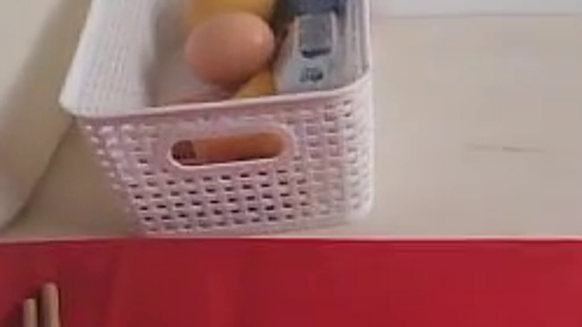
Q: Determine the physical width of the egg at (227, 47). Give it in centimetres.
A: 5.1 centimetres.
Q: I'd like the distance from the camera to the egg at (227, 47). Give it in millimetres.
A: 645 millimetres.
